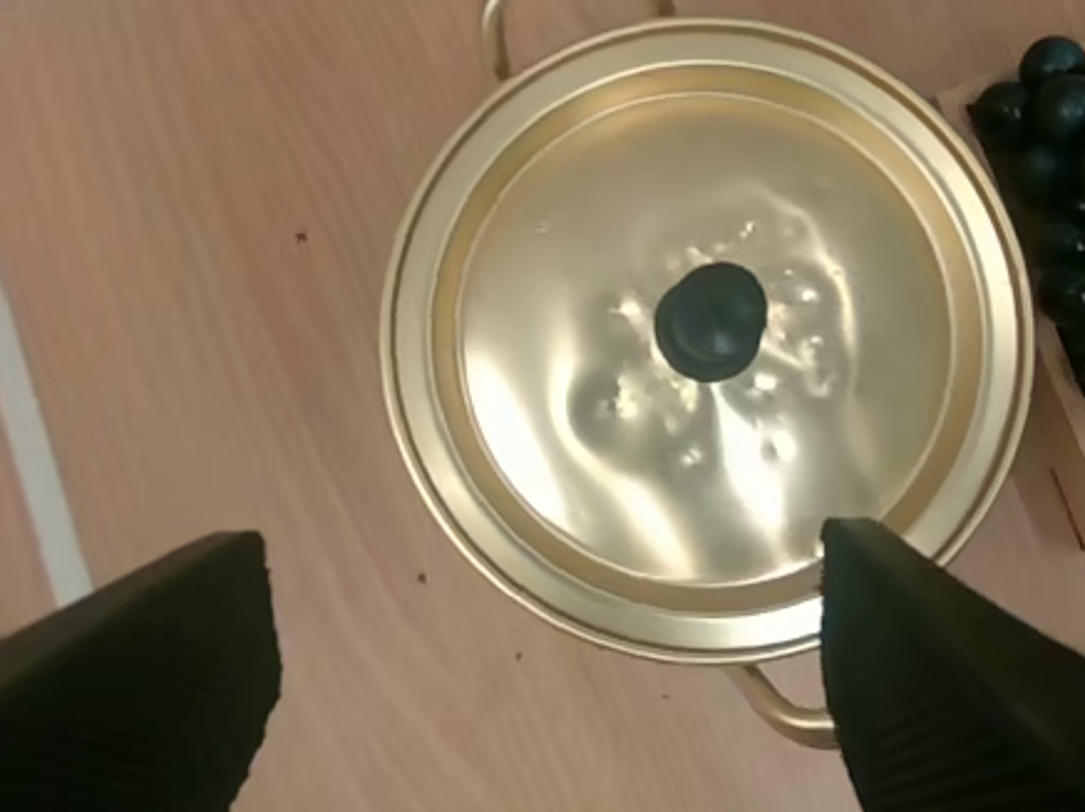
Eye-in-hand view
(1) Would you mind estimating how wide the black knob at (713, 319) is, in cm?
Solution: 2.7cm.
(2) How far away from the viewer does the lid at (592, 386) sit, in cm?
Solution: 25.5cm.
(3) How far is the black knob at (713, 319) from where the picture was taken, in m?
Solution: 0.229m.
